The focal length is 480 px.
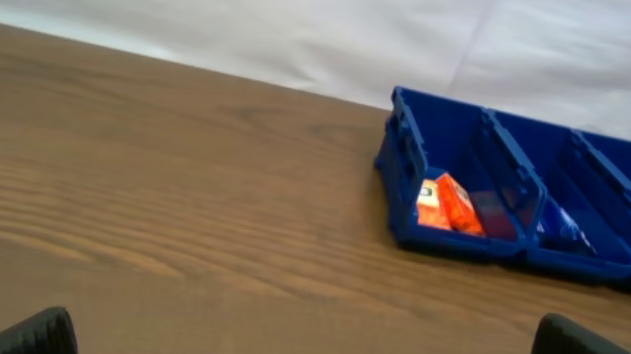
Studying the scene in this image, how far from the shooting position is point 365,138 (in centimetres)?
55.3

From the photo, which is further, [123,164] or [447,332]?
[123,164]

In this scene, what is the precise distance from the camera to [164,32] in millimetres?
575

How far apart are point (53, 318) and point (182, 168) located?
0.332 metres

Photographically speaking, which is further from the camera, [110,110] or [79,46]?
[79,46]

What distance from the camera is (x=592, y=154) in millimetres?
459

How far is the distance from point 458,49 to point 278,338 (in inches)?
16.84

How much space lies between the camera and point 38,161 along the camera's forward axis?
37.4 centimetres

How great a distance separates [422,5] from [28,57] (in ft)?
1.479

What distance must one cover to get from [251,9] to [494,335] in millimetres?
429

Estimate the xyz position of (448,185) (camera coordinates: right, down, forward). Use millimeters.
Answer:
(120, 7, 434)

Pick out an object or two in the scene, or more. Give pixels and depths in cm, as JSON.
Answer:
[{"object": "distant tray", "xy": [400, 180], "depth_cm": 40.9}]

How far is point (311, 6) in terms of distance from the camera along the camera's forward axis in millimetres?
552

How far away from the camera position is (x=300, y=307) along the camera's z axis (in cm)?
32.0

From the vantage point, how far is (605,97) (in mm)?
617

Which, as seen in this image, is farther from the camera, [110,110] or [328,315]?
[110,110]

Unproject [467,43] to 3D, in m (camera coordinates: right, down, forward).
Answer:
(0.182, -0.161, 0.573)

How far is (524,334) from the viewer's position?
0.354 m
